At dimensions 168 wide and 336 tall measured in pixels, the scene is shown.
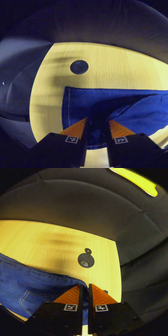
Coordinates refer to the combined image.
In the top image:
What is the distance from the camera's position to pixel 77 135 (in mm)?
68

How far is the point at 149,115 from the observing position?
0.11 m

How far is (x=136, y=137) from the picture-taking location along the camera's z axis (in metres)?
0.04

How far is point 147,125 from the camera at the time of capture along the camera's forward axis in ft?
0.33

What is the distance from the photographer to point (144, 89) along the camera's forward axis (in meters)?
0.15

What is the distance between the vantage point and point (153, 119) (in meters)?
0.10

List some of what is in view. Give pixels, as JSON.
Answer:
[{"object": "shared jeans", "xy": [112, 105]}]

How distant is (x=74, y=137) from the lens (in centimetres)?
6.0

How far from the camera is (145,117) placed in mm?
115
